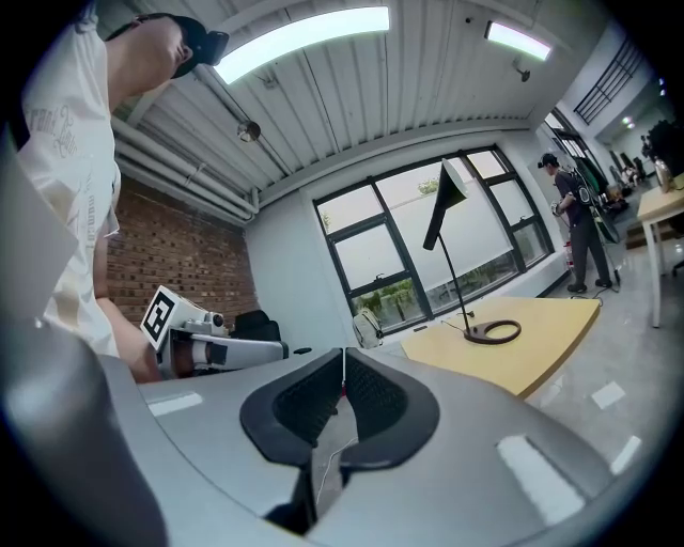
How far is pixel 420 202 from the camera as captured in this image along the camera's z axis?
6.999 ft

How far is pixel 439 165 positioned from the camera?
2.142 meters

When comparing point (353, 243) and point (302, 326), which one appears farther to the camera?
point (353, 243)

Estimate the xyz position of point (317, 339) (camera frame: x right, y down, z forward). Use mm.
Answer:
(-321, 872, 1909)

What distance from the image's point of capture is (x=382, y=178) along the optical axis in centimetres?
226.1

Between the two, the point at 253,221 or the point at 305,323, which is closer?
the point at 305,323

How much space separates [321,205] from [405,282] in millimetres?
1697

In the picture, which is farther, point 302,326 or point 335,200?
point 335,200

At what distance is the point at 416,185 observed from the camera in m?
2.182

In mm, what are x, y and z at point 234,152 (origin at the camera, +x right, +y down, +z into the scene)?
(-1242, -1338, 1386)

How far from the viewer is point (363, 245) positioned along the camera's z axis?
2.206m

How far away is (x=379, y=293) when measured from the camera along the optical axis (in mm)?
2124

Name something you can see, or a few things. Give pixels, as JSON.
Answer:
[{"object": "lamp", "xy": [491, 333]}]

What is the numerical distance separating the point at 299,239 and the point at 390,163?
1.736 metres

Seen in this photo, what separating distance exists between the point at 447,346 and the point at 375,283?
1579 millimetres

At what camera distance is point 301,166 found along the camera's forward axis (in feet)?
6.652

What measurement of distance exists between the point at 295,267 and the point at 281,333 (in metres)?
0.914

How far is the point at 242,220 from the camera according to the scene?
201.4 centimetres
